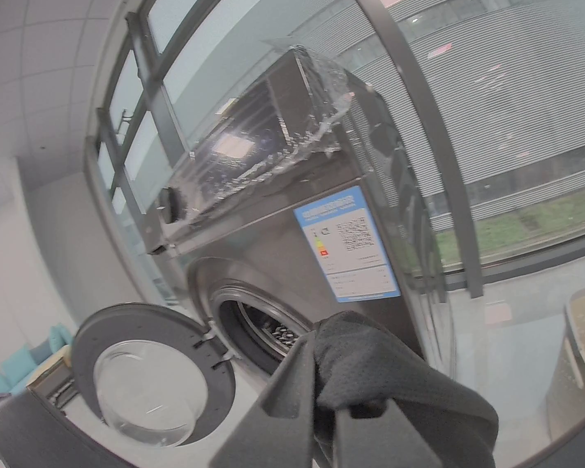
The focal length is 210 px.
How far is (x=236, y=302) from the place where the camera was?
1.689 feet

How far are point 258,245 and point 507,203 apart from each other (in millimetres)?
971

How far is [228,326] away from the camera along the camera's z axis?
49.1 cm

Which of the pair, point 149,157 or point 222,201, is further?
point 149,157

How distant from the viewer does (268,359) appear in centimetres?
52.4

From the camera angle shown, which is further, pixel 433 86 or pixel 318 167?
pixel 433 86

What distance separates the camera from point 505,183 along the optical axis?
57.4cm

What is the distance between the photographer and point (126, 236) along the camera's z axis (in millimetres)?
2825

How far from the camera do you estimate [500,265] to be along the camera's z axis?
67.6 centimetres

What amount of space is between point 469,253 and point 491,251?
0.217 m

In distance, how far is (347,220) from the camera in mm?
174

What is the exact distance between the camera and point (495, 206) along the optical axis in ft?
2.071

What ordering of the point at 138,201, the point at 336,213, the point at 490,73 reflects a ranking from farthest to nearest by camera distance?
the point at 138,201 > the point at 490,73 > the point at 336,213

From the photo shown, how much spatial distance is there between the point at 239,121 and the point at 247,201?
83 millimetres

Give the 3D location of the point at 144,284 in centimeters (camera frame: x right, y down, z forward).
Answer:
(-224.3, 78.0, 289.8)

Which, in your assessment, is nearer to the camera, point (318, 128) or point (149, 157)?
point (318, 128)

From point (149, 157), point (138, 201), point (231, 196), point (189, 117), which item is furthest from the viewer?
point (138, 201)

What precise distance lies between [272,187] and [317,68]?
4.37 inches

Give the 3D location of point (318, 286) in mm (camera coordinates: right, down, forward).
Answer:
(28, 57, 227)

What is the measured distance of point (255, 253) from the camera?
0.261 m

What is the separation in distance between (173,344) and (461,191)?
3.184 feet

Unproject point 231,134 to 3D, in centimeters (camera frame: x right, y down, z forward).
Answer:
(-6.3, -9.9, 20.2)

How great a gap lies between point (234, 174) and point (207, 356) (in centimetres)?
48.5
